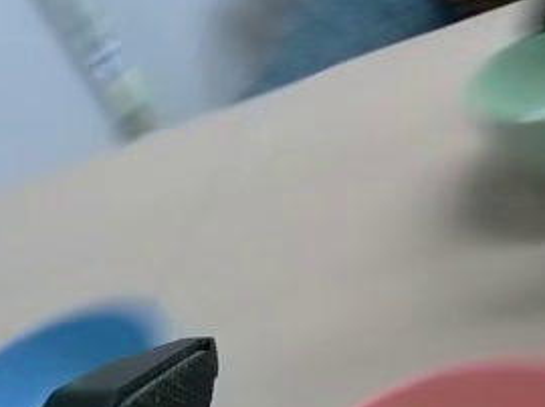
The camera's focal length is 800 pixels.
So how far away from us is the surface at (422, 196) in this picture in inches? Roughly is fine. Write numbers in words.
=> seventeen inches
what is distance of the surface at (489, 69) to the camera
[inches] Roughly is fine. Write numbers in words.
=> seventeen inches
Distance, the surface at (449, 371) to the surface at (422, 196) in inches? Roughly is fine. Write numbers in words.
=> eight inches
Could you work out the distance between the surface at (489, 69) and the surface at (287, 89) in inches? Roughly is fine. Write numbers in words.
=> thirteen inches
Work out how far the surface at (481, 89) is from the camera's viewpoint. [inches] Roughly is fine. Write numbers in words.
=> sixteen inches
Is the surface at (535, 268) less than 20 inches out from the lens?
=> yep
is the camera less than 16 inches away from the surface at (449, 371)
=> yep
